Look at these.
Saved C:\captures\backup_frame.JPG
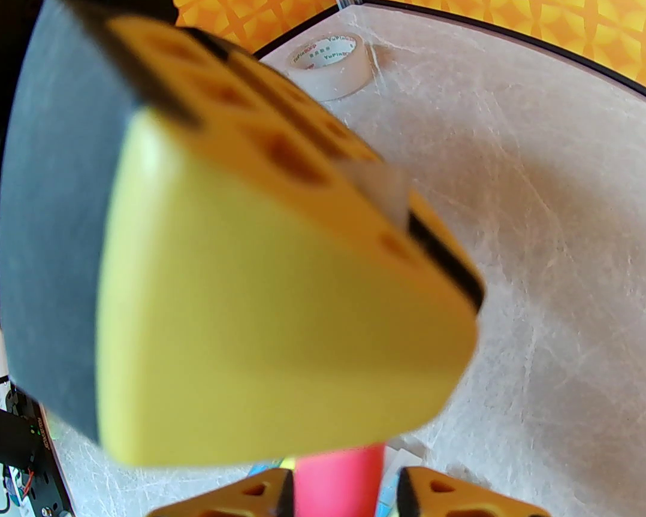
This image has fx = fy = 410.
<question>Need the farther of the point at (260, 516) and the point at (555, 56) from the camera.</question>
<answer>point at (555, 56)</answer>
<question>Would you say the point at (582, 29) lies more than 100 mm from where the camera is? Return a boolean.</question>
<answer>true</answer>
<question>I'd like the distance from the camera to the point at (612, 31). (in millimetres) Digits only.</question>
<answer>298</answer>
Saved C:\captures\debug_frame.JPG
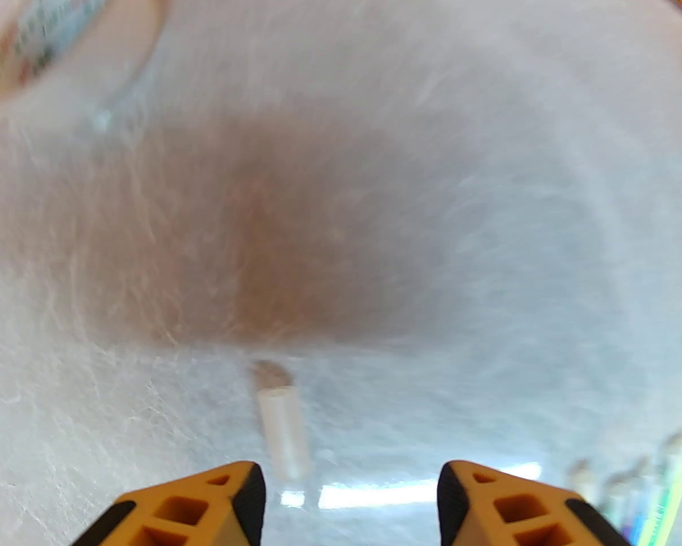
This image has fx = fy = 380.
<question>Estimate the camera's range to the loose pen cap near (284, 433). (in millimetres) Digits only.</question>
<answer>144</answer>
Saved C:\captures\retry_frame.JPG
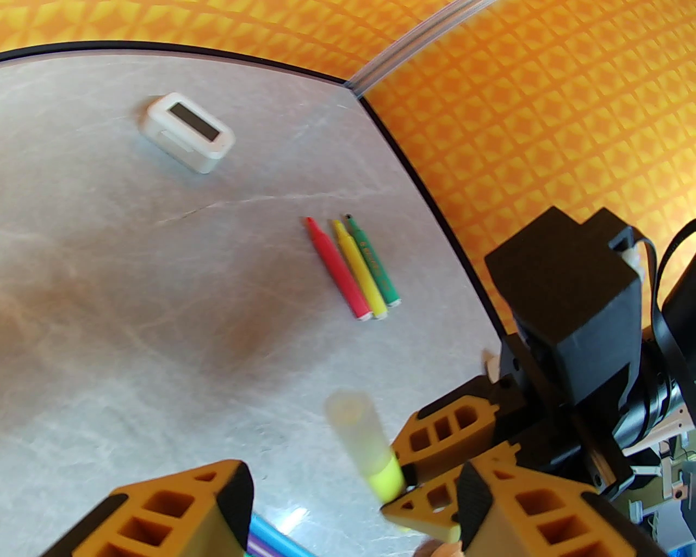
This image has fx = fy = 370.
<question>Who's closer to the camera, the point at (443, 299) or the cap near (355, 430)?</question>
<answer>cap near (355, 430)</answer>
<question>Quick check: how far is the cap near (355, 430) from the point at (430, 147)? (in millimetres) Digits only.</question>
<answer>711</answer>
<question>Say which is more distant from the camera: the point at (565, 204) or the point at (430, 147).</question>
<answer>point at (430, 147)</answer>
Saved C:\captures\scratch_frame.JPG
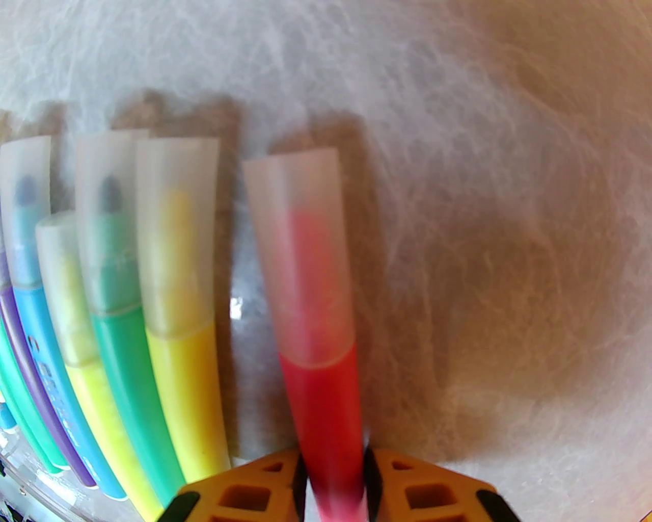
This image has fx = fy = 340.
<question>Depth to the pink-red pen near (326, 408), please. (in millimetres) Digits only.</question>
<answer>63</answer>
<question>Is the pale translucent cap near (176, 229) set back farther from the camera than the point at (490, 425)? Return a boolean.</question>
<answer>false</answer>
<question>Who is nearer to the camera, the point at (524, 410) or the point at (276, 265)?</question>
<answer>point at (276, 265)</answer>
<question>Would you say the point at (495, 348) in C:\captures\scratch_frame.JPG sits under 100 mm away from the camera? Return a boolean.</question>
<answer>true</answer>
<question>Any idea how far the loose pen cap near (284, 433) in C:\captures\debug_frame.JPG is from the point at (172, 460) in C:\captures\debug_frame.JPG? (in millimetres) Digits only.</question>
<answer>54</answer>
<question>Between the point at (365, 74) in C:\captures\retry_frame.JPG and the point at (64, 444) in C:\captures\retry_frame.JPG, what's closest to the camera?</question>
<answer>point at (64, 444) in C:\captures\retry_frame.JPG</answer>
